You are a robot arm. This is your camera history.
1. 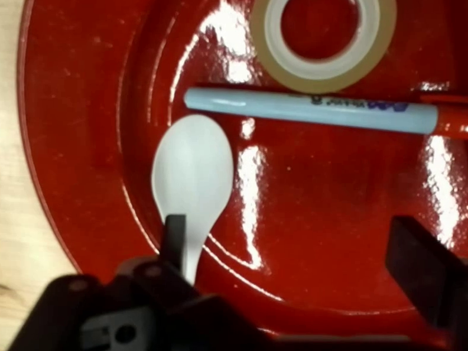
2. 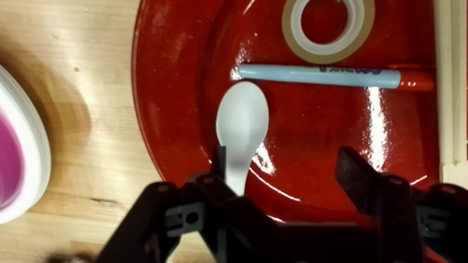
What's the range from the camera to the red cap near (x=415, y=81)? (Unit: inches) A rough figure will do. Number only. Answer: 6
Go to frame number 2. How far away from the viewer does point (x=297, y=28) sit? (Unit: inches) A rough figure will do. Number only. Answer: 6
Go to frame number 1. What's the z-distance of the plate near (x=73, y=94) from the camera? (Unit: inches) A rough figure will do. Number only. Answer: 6
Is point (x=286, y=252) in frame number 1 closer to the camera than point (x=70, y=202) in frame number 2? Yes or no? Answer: yes
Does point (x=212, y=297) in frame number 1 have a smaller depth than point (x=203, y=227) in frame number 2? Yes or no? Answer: yes
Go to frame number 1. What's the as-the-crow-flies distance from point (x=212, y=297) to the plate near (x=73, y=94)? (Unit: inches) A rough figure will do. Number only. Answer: 4
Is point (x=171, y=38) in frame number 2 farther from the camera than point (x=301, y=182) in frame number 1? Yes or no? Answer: no
